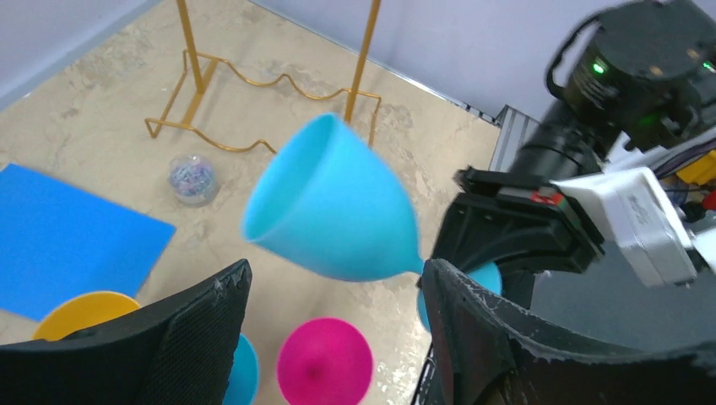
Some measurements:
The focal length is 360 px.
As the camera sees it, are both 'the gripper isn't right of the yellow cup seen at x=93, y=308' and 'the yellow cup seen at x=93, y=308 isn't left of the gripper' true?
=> no
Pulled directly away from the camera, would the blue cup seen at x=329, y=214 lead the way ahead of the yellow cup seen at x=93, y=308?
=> no
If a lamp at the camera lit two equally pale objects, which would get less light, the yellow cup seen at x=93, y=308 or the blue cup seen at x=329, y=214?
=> the yellow cup
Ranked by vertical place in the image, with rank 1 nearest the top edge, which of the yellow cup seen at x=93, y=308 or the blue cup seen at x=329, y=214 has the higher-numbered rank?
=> the yellow cup
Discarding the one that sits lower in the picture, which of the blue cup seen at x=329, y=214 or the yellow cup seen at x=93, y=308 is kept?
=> the blue cup
